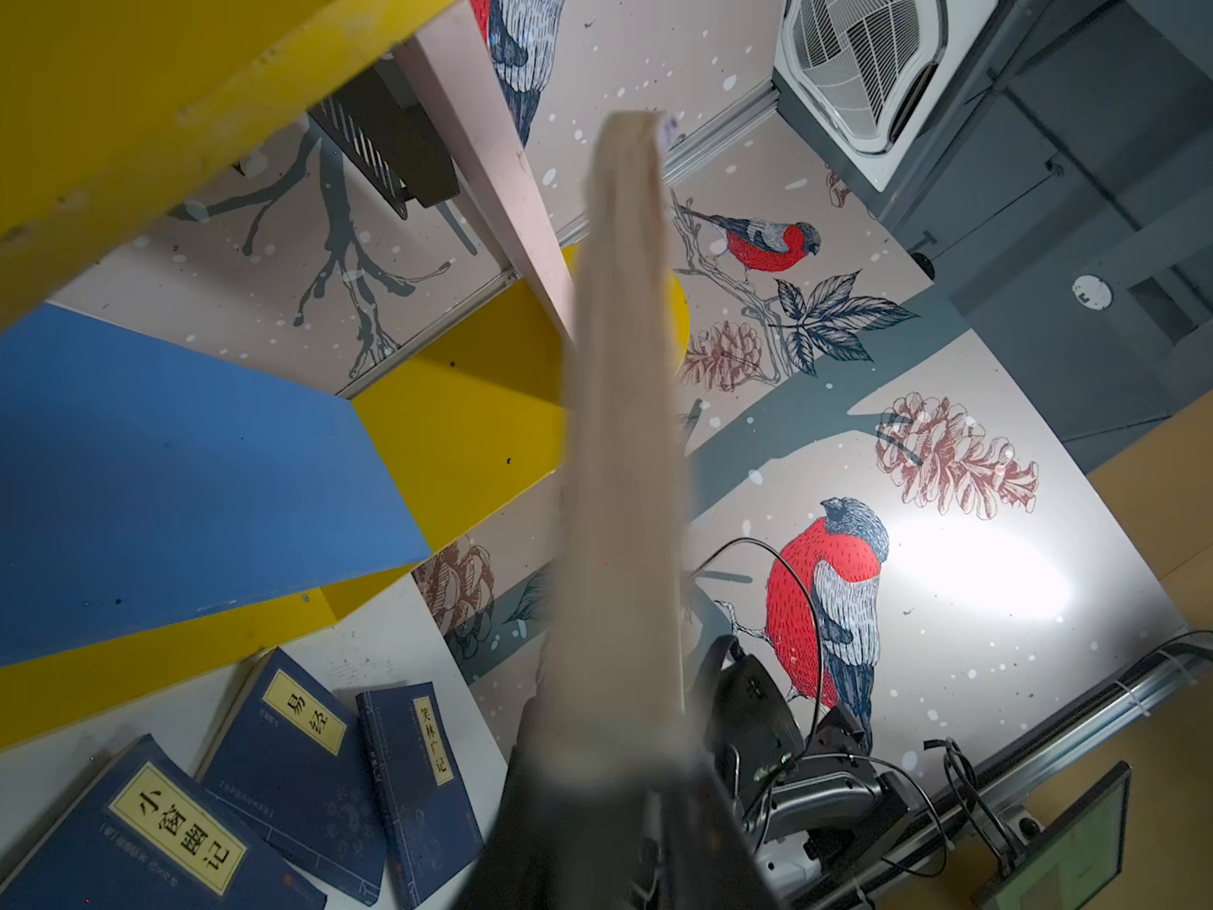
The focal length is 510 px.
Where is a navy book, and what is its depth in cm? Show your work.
Position in the image: (288, 769)
Edge pixels: (231, 709), (385, 842)
Size in pixels = √((385 - 231)² + (842 - 709)²) = 203 px
Real size ≈ 18.6 cm
Distance = focal length · real size / size in pixels = 510 · 18.6 / 203 = 46.7 cm
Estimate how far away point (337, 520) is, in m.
0.456
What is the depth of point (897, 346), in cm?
80.1
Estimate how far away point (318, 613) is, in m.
0.566
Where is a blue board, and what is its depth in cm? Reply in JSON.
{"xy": [121, 484], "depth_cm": 28.7}
